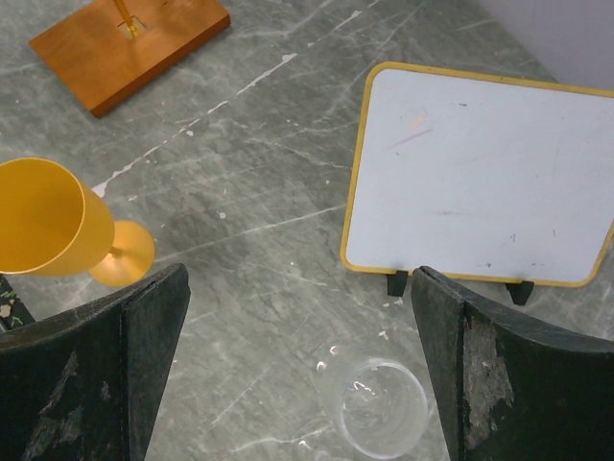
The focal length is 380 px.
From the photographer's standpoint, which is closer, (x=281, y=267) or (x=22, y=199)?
(x=22, y=199)

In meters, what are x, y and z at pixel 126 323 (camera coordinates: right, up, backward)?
(-0.048, -0.025, -0.096)

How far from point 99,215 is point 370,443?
24.8 centimetres

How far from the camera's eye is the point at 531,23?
1.651 feet

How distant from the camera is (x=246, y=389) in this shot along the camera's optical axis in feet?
1.304

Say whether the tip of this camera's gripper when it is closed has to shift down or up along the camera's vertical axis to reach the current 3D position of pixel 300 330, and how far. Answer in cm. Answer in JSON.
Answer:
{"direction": "down", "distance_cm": 9.7}

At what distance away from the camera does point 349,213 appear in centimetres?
38.8

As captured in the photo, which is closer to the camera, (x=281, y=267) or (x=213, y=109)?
(x=281, y=267)

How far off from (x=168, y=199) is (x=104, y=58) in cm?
18.9

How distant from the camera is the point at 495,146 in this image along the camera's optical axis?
1.209ft

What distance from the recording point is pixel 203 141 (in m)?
0.455

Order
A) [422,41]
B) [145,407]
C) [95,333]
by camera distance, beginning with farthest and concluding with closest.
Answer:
1. [422,41]
2. [145,407]
3. [95,333]

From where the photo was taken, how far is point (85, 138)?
1.453 feet

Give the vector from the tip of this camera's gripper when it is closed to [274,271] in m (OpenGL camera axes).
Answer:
(-0.042, -0.032, -0.279)

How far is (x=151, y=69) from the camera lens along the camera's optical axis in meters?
0.450

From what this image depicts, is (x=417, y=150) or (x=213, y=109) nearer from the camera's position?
(x=417, y=150)

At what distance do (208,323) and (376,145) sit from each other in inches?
10.11

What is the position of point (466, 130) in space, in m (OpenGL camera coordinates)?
(0.147, 0.094, -0.361)

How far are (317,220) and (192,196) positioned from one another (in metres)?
0.148

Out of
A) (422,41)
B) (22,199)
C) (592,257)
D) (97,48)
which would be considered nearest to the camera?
(22,199)

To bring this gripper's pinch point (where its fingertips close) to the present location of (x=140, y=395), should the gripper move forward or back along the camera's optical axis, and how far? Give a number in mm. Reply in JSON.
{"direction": "back", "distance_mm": 44}

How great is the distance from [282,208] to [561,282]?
0.334 m

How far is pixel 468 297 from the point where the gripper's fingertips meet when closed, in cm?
6.4

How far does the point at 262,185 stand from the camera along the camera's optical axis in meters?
0.450

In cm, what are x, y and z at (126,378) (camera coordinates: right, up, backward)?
(-4.9, -3.9, -9.7)

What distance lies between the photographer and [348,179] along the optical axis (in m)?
0.461

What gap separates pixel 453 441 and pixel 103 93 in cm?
48.8
